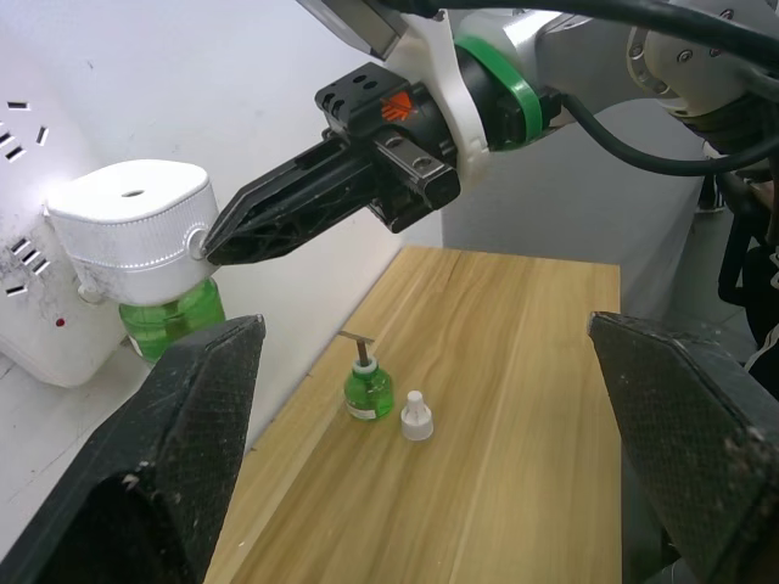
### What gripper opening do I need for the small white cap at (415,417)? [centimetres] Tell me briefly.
roughly 2.6 centimetres

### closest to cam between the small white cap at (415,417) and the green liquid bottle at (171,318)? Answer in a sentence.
The green liquid bottle is nearer.

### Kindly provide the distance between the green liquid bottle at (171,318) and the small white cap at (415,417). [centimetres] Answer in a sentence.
I'd say 24.9 centimetres.

